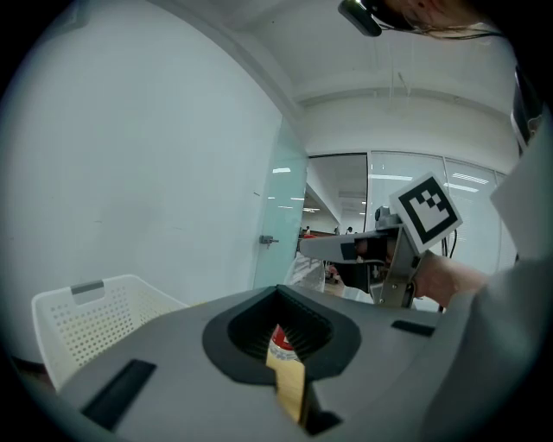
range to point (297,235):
6.3 feet
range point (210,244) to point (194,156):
1.9 feet
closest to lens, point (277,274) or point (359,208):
Point (277,274)
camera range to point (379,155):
4.7 feet
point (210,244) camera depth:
2.8 feet
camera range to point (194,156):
2.2 feet
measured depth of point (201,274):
2.7 feet
